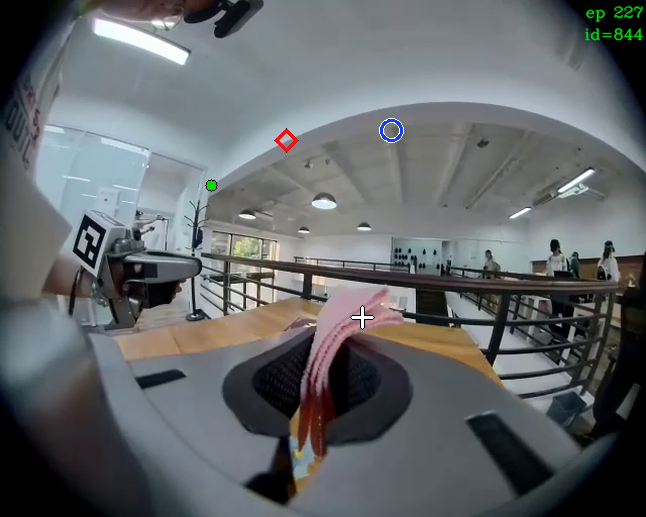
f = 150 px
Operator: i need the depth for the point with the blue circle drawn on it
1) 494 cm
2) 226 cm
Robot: 2
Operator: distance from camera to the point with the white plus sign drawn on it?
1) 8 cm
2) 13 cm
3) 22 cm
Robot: 1
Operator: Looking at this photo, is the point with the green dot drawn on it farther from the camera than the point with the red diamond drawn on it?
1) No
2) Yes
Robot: 2
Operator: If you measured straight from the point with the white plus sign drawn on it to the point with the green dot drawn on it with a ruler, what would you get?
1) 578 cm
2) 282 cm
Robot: 2
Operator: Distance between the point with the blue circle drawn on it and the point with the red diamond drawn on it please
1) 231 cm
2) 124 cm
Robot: 1
